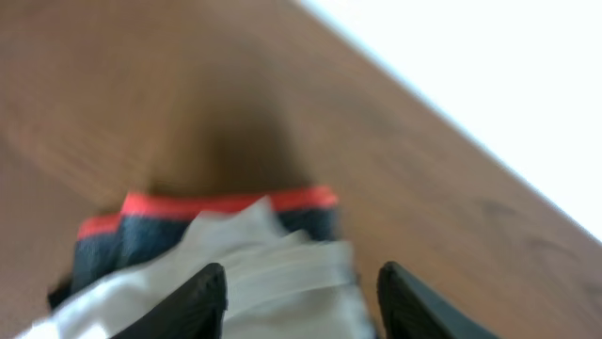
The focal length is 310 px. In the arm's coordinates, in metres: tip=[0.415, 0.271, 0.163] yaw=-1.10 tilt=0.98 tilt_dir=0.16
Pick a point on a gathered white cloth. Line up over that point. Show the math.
Gathered white cloth: at (295, 299)
Spot straight below the gripper: (209, 301)
Error right in the image ~ 0.050 m
Error up in the image ~ 0.001 m
Image right, in the arm's axes = (cos(yaw), sin(yaw)) = (cos(-1.10), sin(-1.10)) = (0.454, -0.891)
Image up, in the arm's axes = (-sin(yaw), cos(yaw)) = (0.891, 0.454)
Move = error right * image right + error up * image up = 0.050 * (0.454, -0.891) + 0.001 * (0.891, 0.454) = (0.024, -0.044) m
New position = tip + move = (0.415, 0.271) + (0.024, -0.044) = (0.439, 0.227) m
Distance to move = sqrt(0.024**2 + (-0.044)**2) = 0.050 m
Lined up before the move (within 0.02 m)? 0.050 >= 0.02, so no
